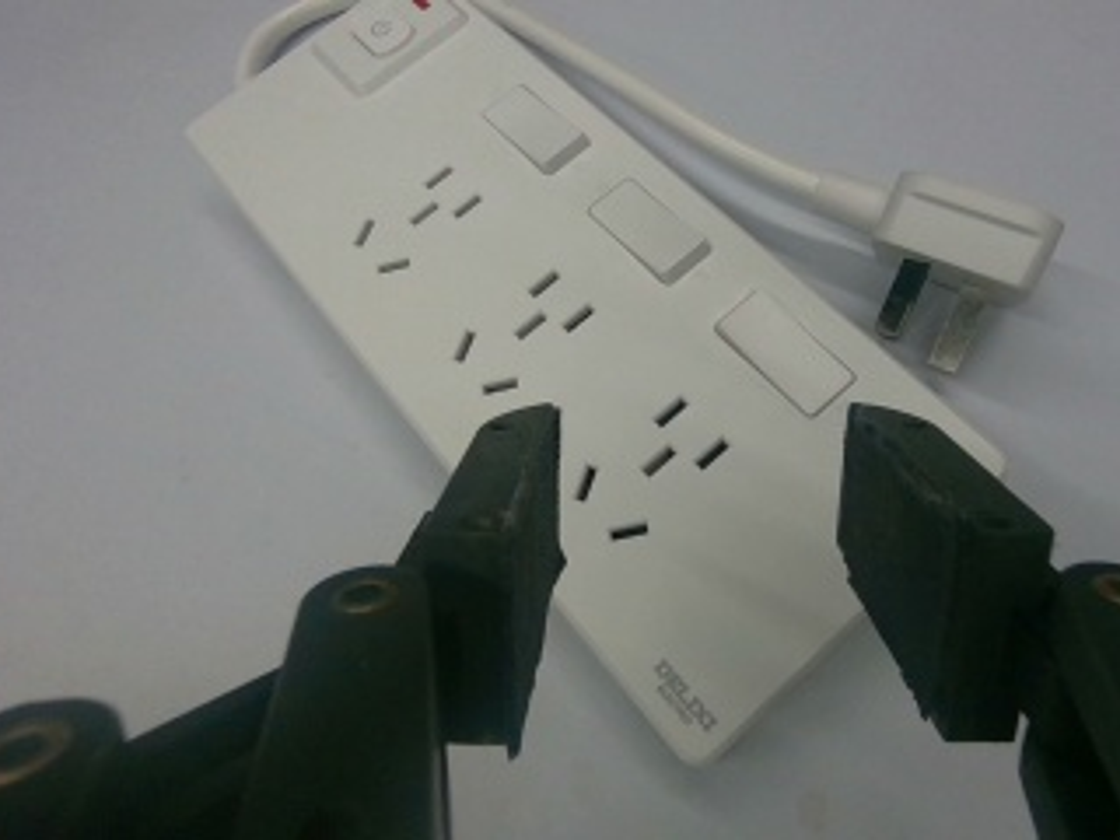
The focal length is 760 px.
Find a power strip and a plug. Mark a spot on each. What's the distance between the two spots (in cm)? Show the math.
Power strip: at (519, 271), depth ≈ 17.9 cm
Plug: at (974, 239), depth ≈ 15.5 cm
Offset in the image plane ≈ 9.7 cm
Depth offset = 17.9 - 15.5 = 2.4 cm
Straight-line distance = sqrt(offset in the image plane^2 + depth offset^2) = sqrt(9.7^2 + 2.4^2) = 10.0 cm
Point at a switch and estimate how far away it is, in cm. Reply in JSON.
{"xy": [656, 236], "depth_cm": 17.5}
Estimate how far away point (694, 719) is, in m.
0.14
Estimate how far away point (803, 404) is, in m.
0.16
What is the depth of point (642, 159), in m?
0.18
